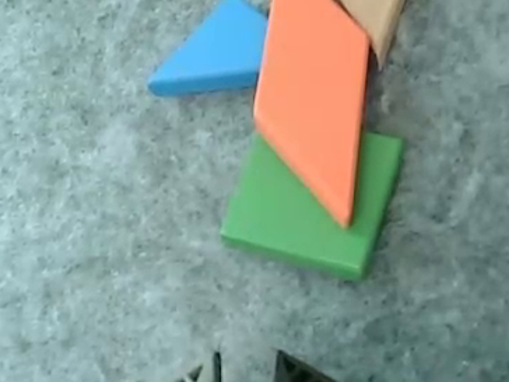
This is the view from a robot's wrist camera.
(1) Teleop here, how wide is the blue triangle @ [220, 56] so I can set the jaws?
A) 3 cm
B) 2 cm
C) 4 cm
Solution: B) 2 cm
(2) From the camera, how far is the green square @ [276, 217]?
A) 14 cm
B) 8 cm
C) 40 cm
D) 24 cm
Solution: A) 14 cm
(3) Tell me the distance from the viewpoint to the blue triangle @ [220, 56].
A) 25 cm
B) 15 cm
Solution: B) 15 cm
